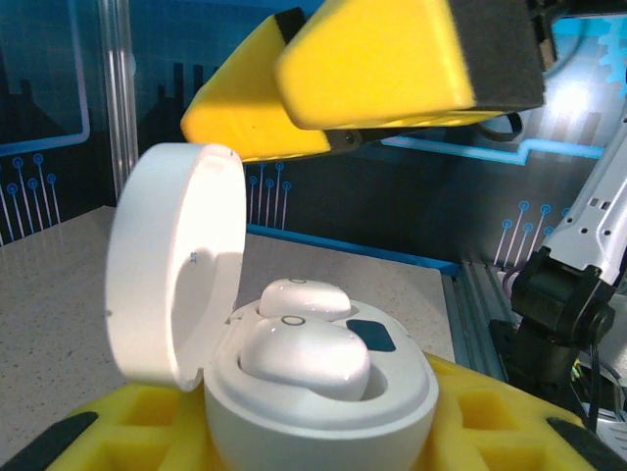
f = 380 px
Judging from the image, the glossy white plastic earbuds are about 2 cm long.
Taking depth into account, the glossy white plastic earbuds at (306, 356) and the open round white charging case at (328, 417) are 1 cm apart.
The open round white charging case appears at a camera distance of 5 cm.
